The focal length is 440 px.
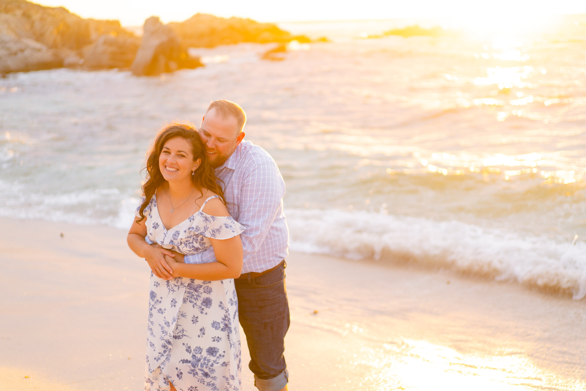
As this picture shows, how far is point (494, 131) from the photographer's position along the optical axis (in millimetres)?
11438

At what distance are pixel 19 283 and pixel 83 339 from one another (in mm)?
1319

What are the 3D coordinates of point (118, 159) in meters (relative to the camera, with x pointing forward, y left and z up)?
(10.51, 4.14, 0.84)

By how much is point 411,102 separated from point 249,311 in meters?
14.5

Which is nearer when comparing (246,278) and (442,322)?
(246,278)

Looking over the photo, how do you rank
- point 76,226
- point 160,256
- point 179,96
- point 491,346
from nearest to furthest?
1. point 160,256
2. point 491,346
3. point 76,226
4. point 179,96

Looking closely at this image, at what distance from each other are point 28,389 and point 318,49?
3976 cm

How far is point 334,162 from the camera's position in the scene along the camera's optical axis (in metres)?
9.71

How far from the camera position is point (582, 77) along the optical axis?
1653 cm

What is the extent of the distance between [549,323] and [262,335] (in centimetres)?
301

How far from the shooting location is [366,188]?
26.7 ft

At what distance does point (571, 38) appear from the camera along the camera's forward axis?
2270 cm

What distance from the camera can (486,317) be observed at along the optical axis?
165 inches

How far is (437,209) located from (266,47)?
153 ft

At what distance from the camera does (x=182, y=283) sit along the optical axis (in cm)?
219

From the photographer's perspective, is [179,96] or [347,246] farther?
[179,96]

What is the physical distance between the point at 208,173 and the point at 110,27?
28.4 m

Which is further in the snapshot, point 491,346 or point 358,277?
point 358,277

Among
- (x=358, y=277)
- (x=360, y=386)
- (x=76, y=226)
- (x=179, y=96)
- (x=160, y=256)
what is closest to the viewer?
(x=160, y=256)

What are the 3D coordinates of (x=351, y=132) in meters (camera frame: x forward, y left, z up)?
(12.89, -1.68, 1.83)

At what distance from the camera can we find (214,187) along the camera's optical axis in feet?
7.13

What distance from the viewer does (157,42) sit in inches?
1238

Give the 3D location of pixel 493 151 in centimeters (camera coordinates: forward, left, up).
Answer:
(991, -448, 98)
